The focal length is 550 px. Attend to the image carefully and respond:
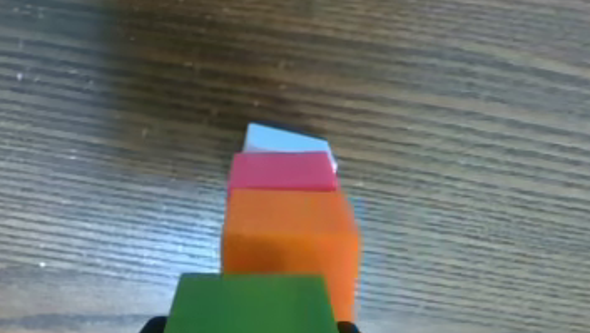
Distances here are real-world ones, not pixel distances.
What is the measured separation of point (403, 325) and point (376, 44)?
98mm

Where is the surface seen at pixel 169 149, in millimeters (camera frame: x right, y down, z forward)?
(-41, -5, 173)

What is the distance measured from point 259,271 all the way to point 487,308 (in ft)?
0.397

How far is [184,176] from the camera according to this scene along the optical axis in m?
0.176

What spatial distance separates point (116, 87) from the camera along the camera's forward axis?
0.167 metres

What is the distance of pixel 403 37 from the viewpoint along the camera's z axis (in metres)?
0.169

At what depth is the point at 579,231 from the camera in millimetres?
190

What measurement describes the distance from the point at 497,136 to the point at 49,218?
0.149 meters

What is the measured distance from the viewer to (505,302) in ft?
0.642

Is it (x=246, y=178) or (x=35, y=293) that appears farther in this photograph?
(x=35, y=293)

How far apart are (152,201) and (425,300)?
0.100 m

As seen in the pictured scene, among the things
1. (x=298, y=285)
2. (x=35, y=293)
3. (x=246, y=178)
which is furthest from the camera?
(x=35, y=293)

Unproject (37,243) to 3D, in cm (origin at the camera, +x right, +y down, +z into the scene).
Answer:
(-8.8, 2.6, 17.9)

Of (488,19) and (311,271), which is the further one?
(488,19)

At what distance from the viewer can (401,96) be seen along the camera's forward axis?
174 millimetres

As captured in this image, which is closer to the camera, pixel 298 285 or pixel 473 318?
pixel 298 285

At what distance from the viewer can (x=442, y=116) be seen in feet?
0.579

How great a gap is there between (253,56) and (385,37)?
4.0 cm

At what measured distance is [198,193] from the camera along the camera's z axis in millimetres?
178

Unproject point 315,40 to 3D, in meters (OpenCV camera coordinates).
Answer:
(0.006, -0.038, 0.168)

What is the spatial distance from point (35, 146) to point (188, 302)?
0.351 feet

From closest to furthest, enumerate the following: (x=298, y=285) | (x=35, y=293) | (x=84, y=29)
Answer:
(x=298, y=285) → (x=84, y=29) → (x=35, y=293)

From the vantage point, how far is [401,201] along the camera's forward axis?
0.601 feet
